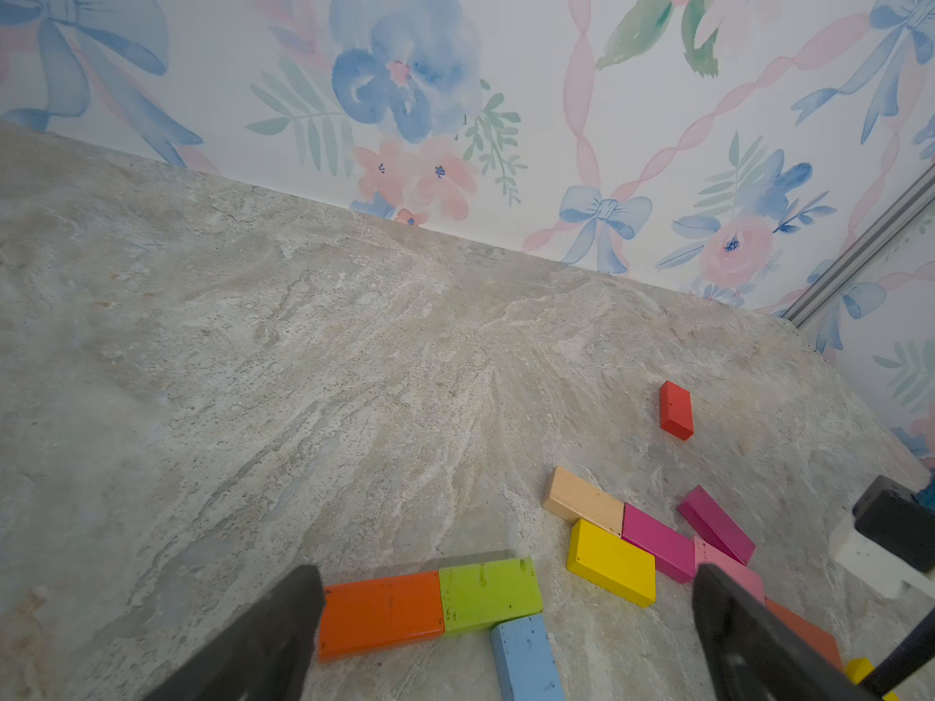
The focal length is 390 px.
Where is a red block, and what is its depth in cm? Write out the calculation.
Pixel: (676, 410)
Endpoints: (675, 384), (677, 438)
Apparent size = √((677 - 675)² + (438 - 384)²) = 54 px
True size ≈ 5.8 cm
Distance = focal length · true size / apparent size = 390 · 5.8 / 54 = 41.9 cm
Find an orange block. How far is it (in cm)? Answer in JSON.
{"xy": [381, 611], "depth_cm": 19.8}
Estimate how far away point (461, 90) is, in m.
0.423
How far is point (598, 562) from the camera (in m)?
0.258
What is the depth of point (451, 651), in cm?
21.0
